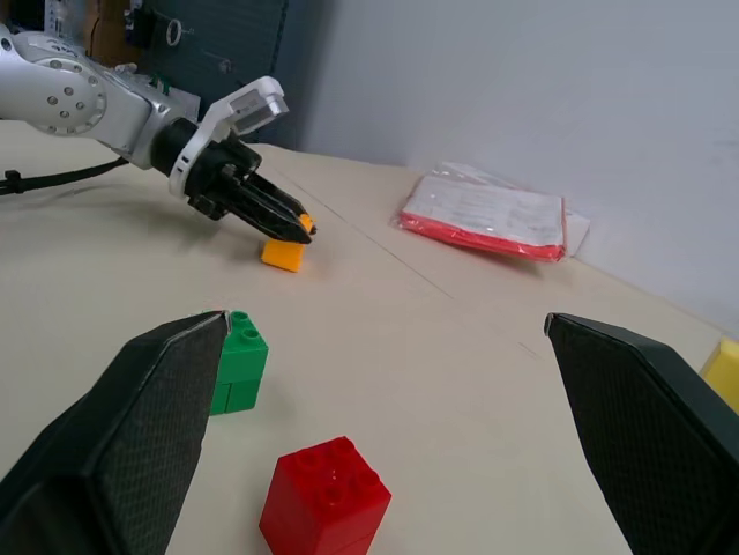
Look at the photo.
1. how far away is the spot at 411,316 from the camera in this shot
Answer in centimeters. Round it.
37 cm.
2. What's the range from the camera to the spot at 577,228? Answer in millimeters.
736 mm.
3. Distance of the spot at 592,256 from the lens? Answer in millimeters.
740 mm.
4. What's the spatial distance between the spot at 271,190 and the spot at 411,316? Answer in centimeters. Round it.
15 cm.
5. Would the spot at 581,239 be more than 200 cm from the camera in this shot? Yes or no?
No.
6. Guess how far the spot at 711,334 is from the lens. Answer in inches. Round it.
23 in.
